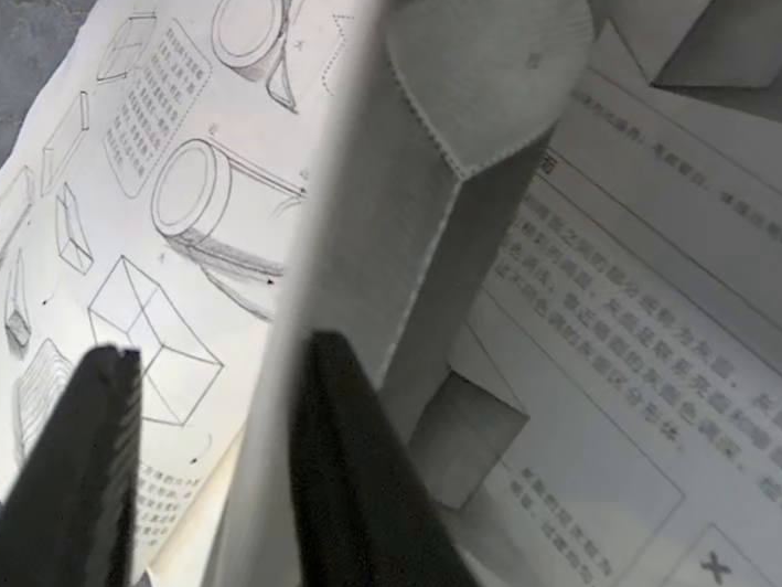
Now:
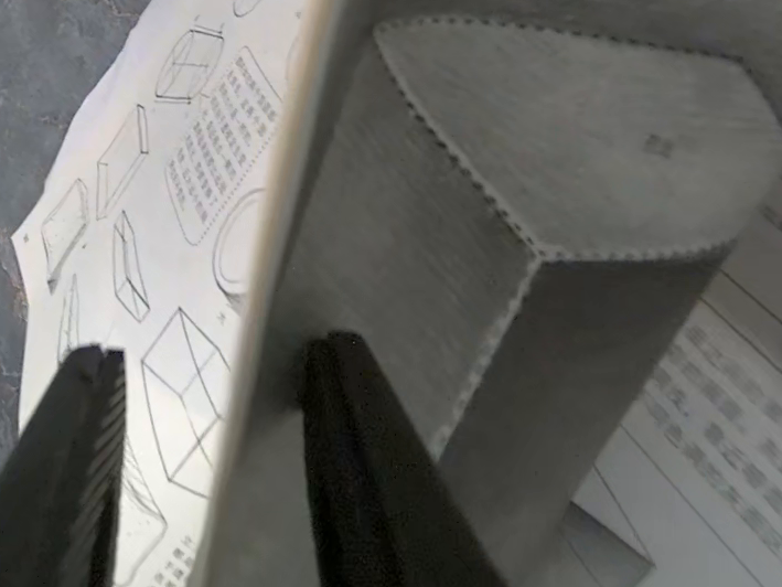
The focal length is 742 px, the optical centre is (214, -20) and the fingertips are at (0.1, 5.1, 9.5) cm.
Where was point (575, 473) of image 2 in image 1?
[449, 335]
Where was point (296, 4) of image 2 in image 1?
out of view
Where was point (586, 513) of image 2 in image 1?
[470, 382]
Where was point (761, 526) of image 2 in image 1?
[607, 369]
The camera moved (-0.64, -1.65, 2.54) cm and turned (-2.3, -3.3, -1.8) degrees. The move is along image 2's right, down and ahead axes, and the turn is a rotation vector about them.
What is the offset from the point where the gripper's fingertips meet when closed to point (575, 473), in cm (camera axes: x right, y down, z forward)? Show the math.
Match in image 1: (449, 335)
Lens distortion: small
Corrected for the turn = (449, 335) rotated by (2.3, 3.3, 1.8) degrees = (481, 313)
Parallax in y = 313 - 473 = -160 px
Pixels from centre = 313 - (-20) = 333 px
Depth = (focal length × move down - pixels from centre × move ahead) / parallax = (742 × (-1.65) - 333 × 2.54) / (-160) = (-1224.3 - 845.82) / (-160) = -2070.12 / (-160) = 12.9 cm
Right of the camera ≈ 6.3 cm
Down from the camera ≈ 8.0 cm
Offset = (right, down, depth) - fingertips = (6.3, 8.0, 12.9) - (0.1, 5.1, 9.5) = (6.2, 2.9, 3.4) cm
Between the fingers? no
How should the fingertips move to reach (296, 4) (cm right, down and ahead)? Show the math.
Match in image 1: out of view, so can't triangulate
Estimated depth ≈ 26.9 cm
Right of the camera = (x - centre x) × depth / focal length = (296 - 214) × 26.9 / 742 = 3.0 cm
Down from the camera = (y - centre y) × depth / focal length = (4 - (-20)) × 26.9 / 742 = 0.9 cm
Offset = (right, down, depth) - fingertips = (3.0, 0.9, 26.9) - (0.1, 5.1, 9.5) = (2.9, -4.2, 17.4) cm
Between the fingers? no
